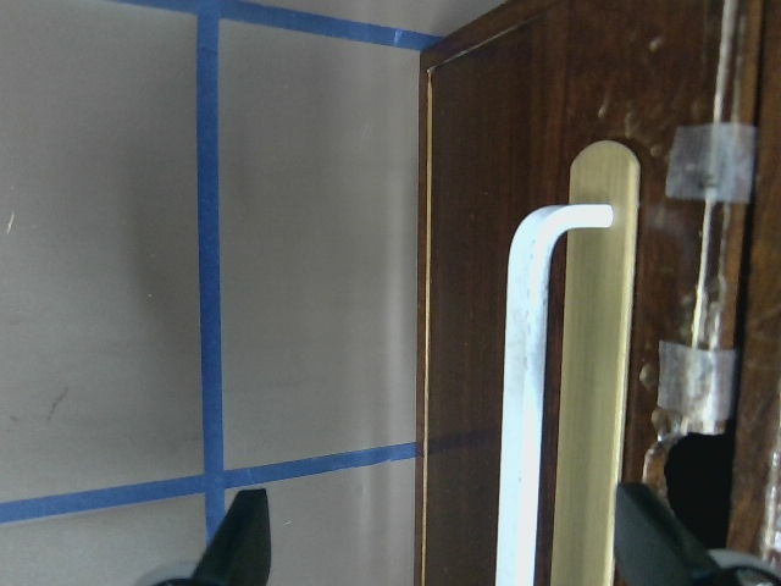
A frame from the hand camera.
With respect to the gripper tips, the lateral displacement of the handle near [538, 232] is 32 mm to the right.
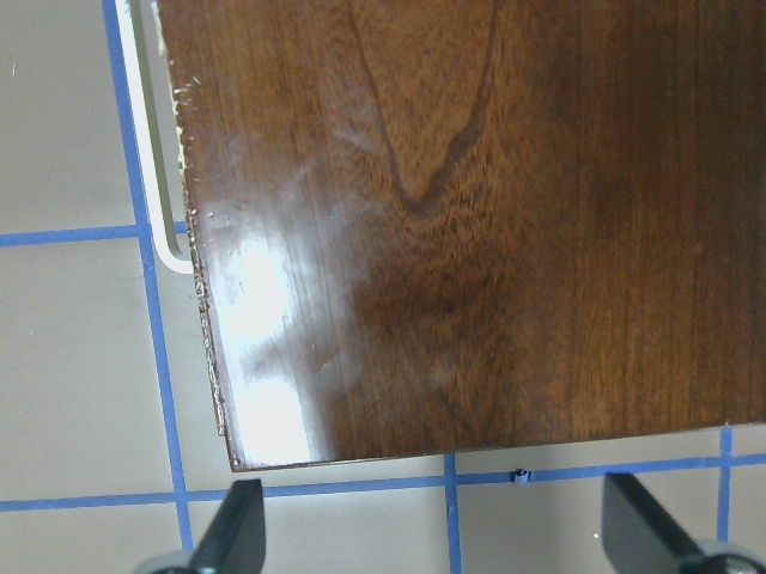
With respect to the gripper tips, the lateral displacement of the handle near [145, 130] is 140 mm to the left.
